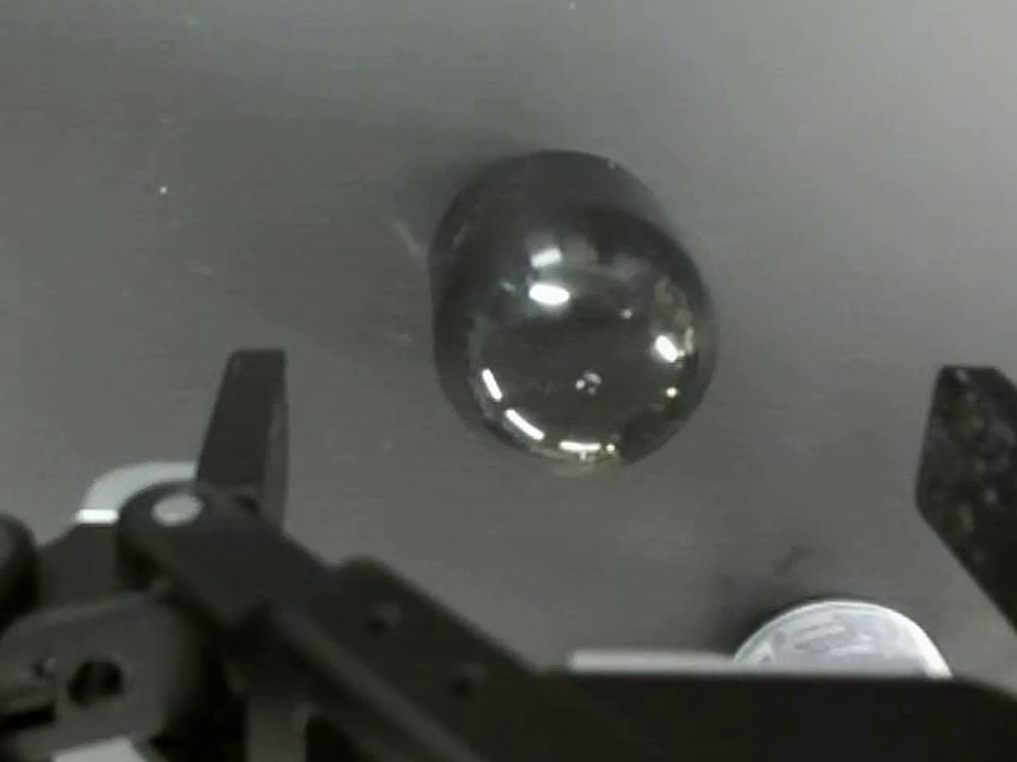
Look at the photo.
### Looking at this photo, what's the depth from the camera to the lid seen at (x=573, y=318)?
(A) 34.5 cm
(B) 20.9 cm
(B)

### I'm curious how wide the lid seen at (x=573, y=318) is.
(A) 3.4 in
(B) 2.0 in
(B)

